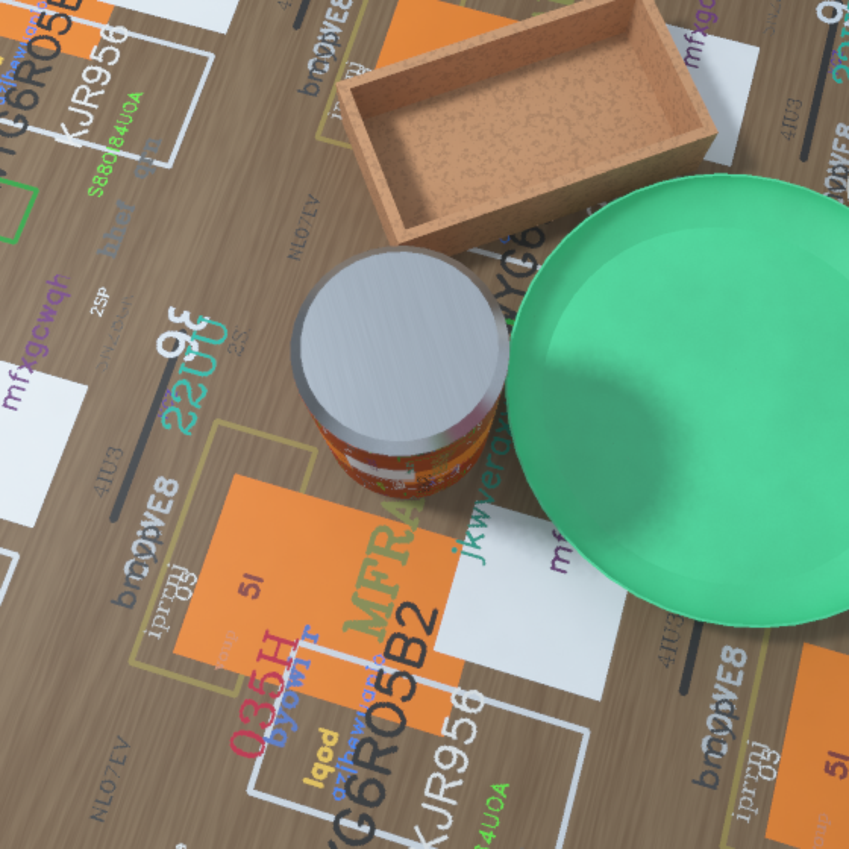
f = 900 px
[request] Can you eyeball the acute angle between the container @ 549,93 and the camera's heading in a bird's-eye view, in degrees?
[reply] 71 deg
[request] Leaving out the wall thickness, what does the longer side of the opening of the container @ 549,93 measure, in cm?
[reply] 14.1 cm
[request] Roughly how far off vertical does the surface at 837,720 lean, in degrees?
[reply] 90 deg
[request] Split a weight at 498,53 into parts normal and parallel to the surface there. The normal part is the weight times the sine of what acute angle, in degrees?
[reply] 0 deg
